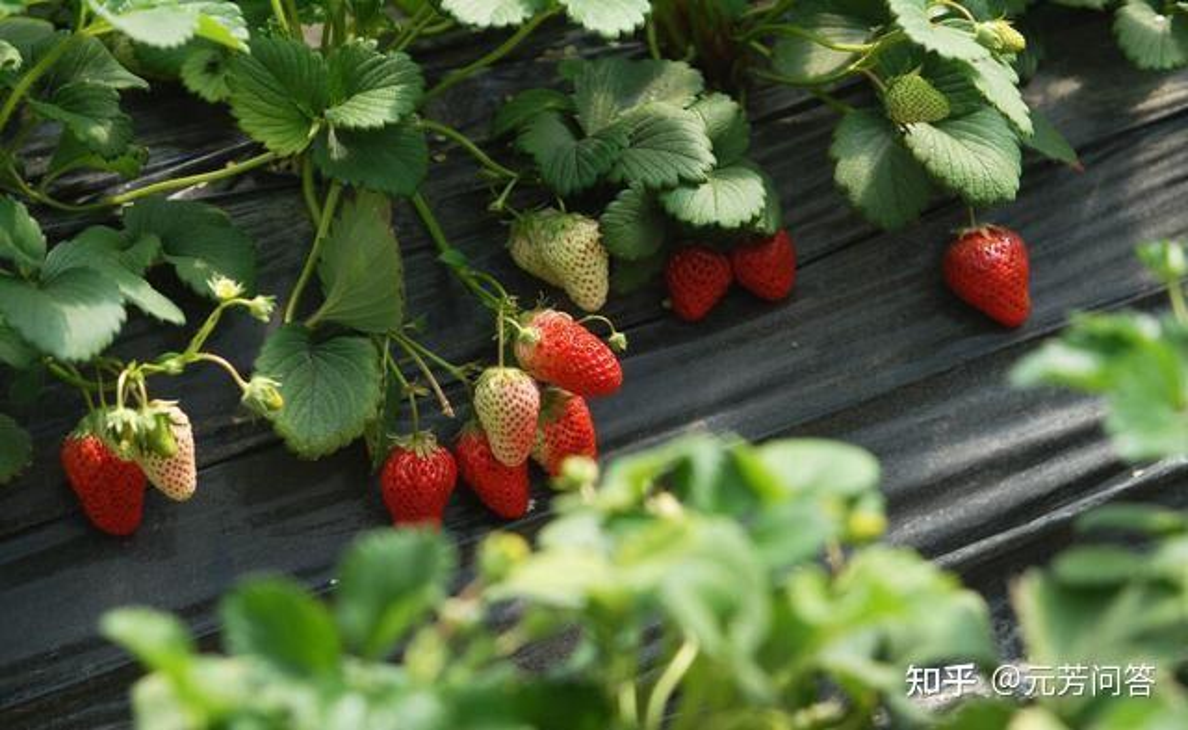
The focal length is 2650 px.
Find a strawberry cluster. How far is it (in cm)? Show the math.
Location: (511, 424)
Edge pixels: (396, 522), (620, 337)
Size in pixels = √((620 − 396)² + (522 − 337)²) = 291 px
Real size ≈ 10.4 cm
Depth = focal length × real size ÷ size in pixels = 2650 × 10.4 ÷ 291 = 94.7 cm
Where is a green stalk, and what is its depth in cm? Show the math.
Location: (314, 251)
Edge pixels: (286, 324), (338, 184)
Size in pixels = √((338 − 286)² + (324 − 184)²) = 149 px
Real size ≈ 5.4 cm
Depth = focal length × real size ÷ size in pixels = 2650 × 5.4 ÷ 149 = 96.0 cm
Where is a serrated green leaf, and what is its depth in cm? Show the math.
Location: (362, 270)
Edge pixels: (361, 331), (364, 194)
Size in pixels = √((364 − 361)² + (331 − 194)²) = 137 px
Real size ≈ 4.9 cm
Depth = focal length × real size ÷ size in pixels = 2650 × 4.9 ÷ 137 = 94.8 cm
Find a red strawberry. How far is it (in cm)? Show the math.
Location: (567, 355)
Edge pixels: (524, 329), (620, 385)
Size in pixels = √((620 − 524)² + (385 − 329)²) = 111 px
Real size ≈ 4.0 cm
Depth = focal length × real size ÷ size in pixels = 2650 × 4.0 ÷ 111 = 95.5 cm
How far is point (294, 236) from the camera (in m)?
1.00
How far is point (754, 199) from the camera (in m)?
0.98
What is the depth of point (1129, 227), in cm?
107.6
